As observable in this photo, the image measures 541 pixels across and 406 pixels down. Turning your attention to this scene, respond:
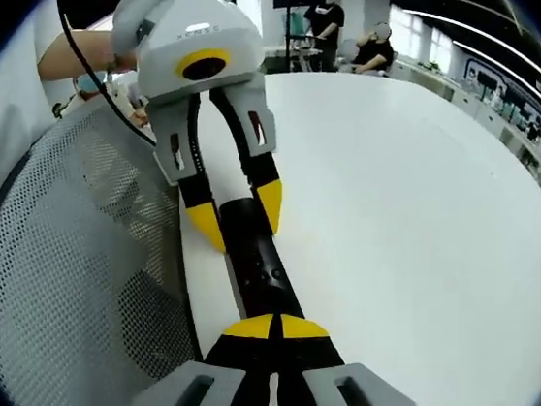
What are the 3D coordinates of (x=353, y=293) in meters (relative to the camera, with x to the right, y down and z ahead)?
(0.067, 0.072, 0.143)

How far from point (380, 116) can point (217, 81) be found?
391 mm

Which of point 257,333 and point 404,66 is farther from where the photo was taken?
point 404,66

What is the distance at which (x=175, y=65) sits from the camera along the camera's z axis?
8.0 cm

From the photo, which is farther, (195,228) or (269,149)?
(195,228)

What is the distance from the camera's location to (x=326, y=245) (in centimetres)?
17.6

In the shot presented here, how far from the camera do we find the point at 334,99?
43.8cm

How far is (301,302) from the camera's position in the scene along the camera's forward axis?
14.2 cm

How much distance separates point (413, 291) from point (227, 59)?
219 millimetres

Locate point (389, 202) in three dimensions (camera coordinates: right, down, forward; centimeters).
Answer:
(13.6, -0.3, 20.7)

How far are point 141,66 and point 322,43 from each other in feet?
7.55

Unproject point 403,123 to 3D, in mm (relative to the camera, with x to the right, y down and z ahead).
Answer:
(294, -183, 362)

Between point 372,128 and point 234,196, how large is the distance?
28.6 cm

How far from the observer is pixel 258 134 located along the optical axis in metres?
0.15

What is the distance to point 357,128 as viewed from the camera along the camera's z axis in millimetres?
328

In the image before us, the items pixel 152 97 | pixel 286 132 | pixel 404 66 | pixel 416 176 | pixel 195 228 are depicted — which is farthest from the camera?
pixel 404 66

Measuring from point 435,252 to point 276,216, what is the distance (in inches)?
6.74

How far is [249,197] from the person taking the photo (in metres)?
0.21

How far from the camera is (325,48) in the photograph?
1.66 m

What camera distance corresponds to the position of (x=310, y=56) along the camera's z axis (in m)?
1.72

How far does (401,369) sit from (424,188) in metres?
0.22

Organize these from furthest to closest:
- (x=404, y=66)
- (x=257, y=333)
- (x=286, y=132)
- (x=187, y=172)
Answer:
(x=404, y=66), (x=286, y=132), (x=187, y=172), (x=257, y=333)

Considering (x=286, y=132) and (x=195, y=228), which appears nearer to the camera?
(x=195, y=228)
